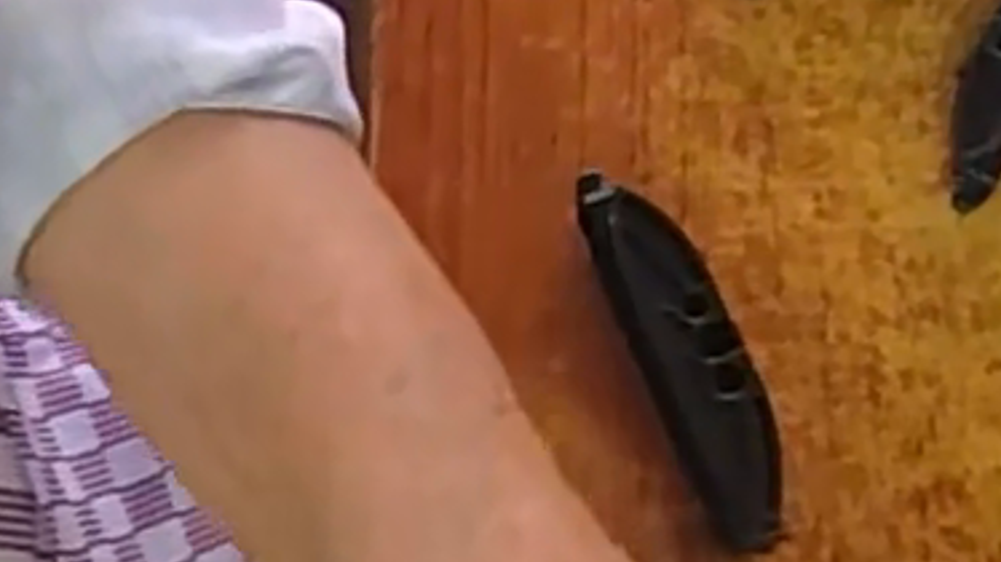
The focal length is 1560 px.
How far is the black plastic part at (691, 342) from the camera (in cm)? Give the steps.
Edges: (601, 175), (770, 552)
Physical span: about 8.5 cm
Span in pixels = sqrt((770 - 601)^2 + (552 - 175)^2) = 413 px
Depth = focal length * physical span / span in pixels = 1560 * 8.5 / 413 = 32.1 cm
